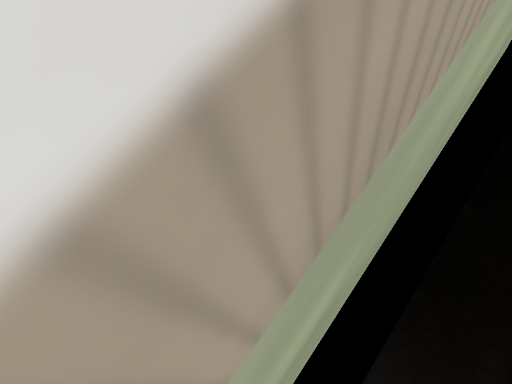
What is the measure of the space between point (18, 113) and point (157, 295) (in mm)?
147

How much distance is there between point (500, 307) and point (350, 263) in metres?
1.08

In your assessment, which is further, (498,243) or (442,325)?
(498,243)

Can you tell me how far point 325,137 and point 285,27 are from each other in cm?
15.0

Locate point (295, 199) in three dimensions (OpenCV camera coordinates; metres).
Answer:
(0.041, 0.008, 0.339)

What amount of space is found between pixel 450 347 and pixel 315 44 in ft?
5.94

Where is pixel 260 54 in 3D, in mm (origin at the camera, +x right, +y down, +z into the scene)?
(2, -74, 179)

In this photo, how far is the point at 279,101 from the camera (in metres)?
0.22

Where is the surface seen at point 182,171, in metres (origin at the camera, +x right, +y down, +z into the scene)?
(-0.039, -0.011, 0.175)

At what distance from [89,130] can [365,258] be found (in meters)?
1.49

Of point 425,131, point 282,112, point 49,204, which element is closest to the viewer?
point 49,204

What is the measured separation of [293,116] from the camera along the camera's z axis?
0.24 m

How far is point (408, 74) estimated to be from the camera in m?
0.46

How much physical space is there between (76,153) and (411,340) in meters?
1.85

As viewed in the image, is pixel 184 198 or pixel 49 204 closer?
pixel 49 204

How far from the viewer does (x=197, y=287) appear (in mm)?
257

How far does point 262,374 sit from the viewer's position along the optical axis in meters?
0.73

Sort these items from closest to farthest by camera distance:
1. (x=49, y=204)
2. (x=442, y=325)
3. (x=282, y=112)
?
(x=49, y=204) → (x=282, y=112) → (x=442, y=325)

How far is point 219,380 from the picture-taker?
0.45 meters

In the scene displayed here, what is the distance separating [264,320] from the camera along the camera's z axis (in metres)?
0.49

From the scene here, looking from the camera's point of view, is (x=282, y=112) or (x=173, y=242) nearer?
(x=173, y=242)

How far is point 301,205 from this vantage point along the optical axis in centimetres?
36.5

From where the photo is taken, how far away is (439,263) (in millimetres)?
1748
